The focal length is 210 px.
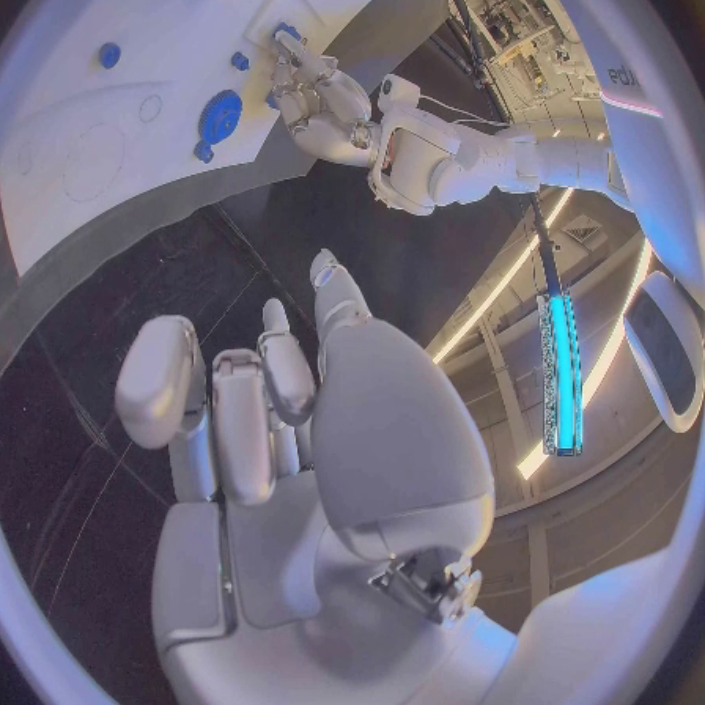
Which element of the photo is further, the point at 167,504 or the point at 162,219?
the point at 167,504

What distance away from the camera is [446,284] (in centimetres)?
127.5

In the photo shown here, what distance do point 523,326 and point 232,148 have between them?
3520mm

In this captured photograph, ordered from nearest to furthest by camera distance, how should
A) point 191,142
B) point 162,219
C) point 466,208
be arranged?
point 191,142 < point 162,219 < point 466,208

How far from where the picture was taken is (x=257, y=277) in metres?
0.85

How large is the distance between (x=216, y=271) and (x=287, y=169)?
0.45 meters

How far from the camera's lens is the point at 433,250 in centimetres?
116.8

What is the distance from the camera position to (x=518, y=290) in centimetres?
264.2

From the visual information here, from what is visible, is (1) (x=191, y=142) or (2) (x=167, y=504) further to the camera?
(2) (x=167, y=504)

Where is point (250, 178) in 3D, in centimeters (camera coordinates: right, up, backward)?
(-22.5, 31.6, -38.1)

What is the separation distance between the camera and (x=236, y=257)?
77.8 cm

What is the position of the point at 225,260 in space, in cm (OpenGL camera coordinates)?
(-52.1, 30.5, -74.6)

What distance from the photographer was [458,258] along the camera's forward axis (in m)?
1.22

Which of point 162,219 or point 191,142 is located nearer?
point 191,142

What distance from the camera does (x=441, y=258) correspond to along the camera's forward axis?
1198mm

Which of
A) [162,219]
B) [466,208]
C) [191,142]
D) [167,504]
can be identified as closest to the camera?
[191,142]

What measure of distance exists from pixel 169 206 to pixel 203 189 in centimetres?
7.4

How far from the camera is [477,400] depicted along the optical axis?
8.736 feet

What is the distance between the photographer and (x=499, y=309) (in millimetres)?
2760

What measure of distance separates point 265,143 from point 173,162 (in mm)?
219

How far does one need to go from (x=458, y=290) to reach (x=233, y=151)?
139.9 centimetres

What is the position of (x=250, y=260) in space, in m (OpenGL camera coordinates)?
(-0.437, 0.320, -0.818)

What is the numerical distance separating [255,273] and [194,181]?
649 millimetres
